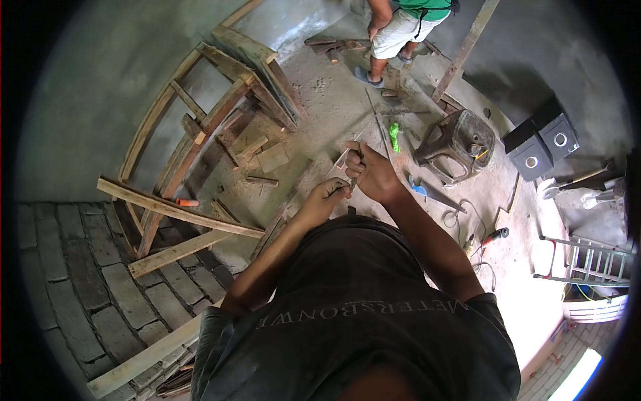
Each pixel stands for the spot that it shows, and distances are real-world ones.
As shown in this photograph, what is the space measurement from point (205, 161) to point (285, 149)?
0.707m

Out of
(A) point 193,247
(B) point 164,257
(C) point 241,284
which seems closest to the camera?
(C) point 241,284

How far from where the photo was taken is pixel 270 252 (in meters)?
0.396

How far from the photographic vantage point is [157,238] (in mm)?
1027

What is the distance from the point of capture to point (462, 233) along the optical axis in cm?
125.7

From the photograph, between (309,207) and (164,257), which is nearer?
(309,207)

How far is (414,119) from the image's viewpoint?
1336 mm

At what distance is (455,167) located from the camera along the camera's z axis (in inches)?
49.76

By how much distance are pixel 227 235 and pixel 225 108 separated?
1.010m

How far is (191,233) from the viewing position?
1.364 meters

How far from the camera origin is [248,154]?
1.425 m

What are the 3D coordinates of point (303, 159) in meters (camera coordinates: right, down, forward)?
(-0.165, -0.296, 1.423)

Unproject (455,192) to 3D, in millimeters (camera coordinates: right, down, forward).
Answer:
(937, -65, 1289)

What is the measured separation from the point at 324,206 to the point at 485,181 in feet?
4.844

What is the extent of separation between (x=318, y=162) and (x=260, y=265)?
1.100 meters

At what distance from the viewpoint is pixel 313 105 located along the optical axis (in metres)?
1.412

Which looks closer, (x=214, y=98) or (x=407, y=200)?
(x=407, y=200)

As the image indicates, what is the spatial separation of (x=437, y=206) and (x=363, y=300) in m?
1.298

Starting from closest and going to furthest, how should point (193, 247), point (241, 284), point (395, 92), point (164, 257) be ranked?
point (241, 284) < point (164, 257) < point (193, 247) < point (395, 92)

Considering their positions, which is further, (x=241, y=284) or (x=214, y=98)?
(x=214, y=98)

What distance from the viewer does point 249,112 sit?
1.465 metres

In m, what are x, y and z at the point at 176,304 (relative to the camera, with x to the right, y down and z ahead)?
(-0.862, 0.593, 0.825)

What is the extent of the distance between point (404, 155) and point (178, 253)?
63.95 inches
